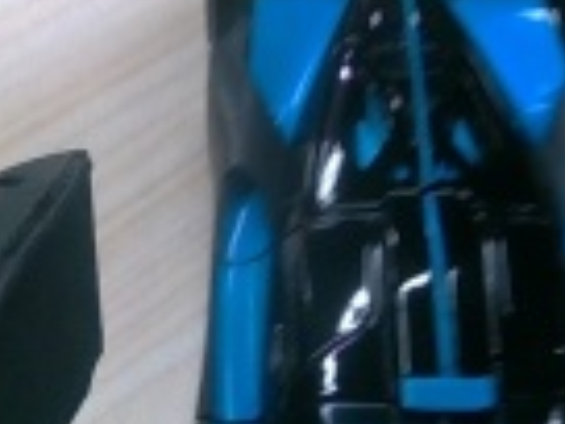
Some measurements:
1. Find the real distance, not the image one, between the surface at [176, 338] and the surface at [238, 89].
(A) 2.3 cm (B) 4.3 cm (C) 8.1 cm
(B) 4.3 cm
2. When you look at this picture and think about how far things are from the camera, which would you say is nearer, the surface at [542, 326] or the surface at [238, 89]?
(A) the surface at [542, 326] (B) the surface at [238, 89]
(A) the surface at [542, 326]
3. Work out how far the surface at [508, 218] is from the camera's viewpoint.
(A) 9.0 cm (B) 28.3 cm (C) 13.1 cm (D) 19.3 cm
(C) 13.1 cm
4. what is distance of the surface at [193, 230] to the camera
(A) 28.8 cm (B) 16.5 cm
(B) 16.5 cm
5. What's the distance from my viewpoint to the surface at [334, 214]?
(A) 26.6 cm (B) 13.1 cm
(B) 13.1 cm
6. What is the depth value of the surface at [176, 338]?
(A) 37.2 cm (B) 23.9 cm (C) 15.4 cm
(C) 15.4 cm
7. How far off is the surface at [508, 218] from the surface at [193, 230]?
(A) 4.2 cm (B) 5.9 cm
(B) 5.9 cm
